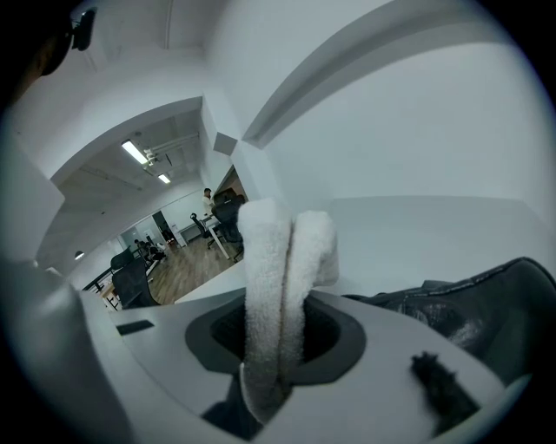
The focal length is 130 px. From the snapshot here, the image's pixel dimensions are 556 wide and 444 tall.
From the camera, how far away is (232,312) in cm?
6.4

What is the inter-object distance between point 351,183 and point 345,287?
62.3 centimetres

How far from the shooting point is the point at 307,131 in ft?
2.321

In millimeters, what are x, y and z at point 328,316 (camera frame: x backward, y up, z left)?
(-61, -53, -28)

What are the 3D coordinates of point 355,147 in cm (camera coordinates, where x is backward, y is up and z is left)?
(-54.4, 37.2, -38.5)

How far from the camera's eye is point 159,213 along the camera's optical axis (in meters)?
4.452

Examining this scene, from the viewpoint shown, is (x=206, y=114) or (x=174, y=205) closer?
(x=206, y=114)

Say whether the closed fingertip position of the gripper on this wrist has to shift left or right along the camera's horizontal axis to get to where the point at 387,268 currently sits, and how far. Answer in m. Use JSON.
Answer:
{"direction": "right", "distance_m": 0.238}

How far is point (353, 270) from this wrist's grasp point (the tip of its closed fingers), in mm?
239

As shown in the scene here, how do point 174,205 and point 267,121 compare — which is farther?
point 174,205

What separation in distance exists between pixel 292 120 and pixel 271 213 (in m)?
0.939

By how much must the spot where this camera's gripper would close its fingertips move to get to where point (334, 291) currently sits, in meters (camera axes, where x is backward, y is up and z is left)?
(-0.126, -0.087, -0.118)

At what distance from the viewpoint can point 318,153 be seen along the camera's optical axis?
2.405ft

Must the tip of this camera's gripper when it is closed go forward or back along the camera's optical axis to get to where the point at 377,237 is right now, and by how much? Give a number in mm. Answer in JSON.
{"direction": "forward", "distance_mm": 215}

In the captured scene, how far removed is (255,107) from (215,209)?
1.381 meters

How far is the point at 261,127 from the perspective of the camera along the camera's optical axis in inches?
38.17

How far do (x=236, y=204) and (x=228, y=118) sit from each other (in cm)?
111.7

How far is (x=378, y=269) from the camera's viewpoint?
0.231 m

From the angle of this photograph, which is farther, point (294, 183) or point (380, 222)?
point (294, 183)

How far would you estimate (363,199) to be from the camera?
606mm

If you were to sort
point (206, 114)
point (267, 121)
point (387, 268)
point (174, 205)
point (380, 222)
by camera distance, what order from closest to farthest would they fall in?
point (387, 268) < point (380, 222) < point (267, 121) < point (206, 114) < point (174, 205)

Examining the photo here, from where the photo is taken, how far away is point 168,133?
2.230m

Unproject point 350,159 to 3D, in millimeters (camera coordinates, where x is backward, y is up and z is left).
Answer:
(-601, 330, -381)

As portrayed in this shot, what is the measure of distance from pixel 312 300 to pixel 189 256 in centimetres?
440.0

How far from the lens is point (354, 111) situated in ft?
1.471

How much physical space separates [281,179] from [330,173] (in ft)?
1.733

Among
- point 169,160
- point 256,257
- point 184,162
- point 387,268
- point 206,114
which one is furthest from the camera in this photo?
point 184,162
